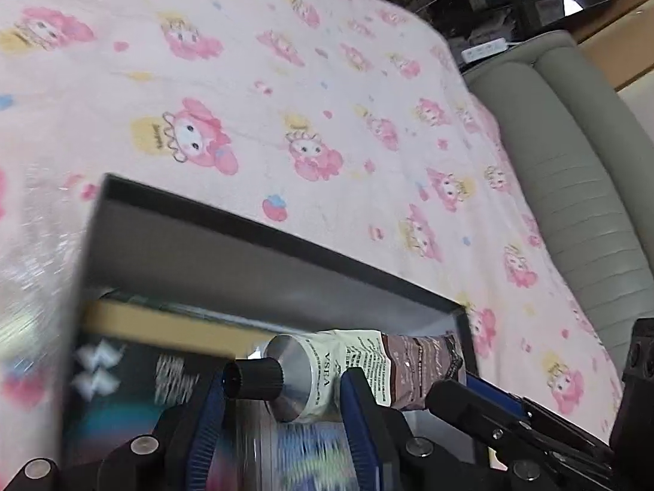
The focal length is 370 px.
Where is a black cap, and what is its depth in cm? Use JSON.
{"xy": [253, 378], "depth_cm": 11.4}
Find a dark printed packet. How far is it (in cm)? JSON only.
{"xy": [139, 390], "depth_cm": 17.6}
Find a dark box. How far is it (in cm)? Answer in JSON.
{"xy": [283, 246], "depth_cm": 20.3}
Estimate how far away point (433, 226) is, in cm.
50.4
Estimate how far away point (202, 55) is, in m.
0.353
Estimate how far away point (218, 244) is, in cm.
19.5
